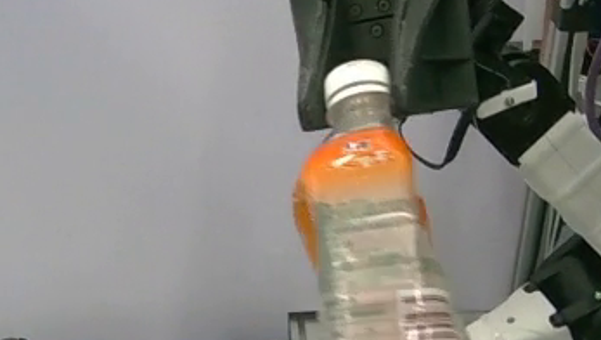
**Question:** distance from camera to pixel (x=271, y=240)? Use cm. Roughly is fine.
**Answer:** 92 centimeters

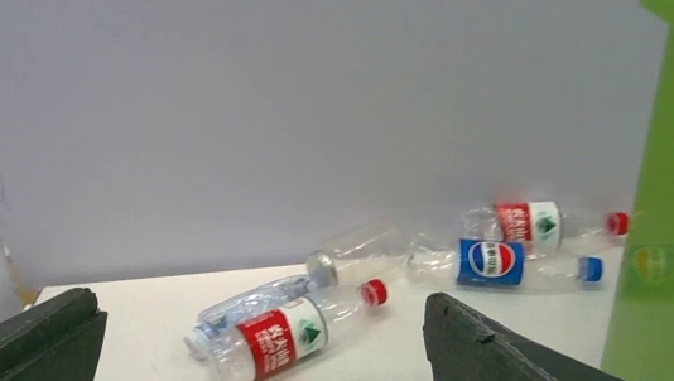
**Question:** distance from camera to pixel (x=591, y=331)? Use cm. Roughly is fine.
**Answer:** 64 centimeters

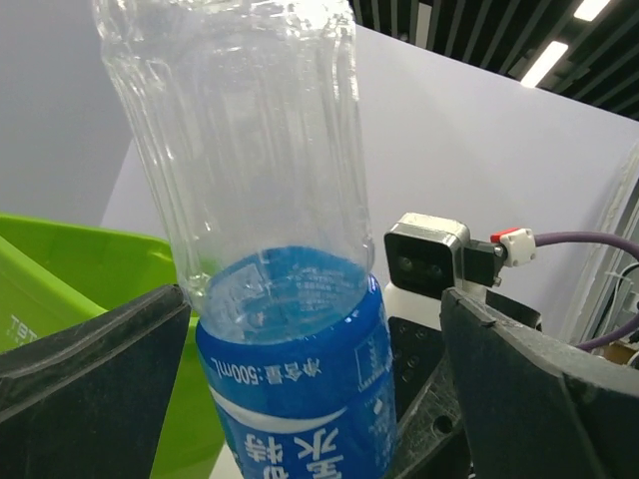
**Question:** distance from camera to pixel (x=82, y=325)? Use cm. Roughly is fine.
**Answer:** 10 centimeters

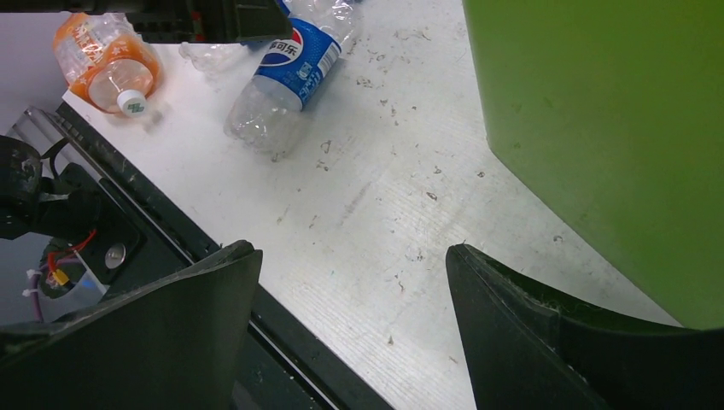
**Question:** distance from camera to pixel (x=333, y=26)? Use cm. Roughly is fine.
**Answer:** 43 centimeters

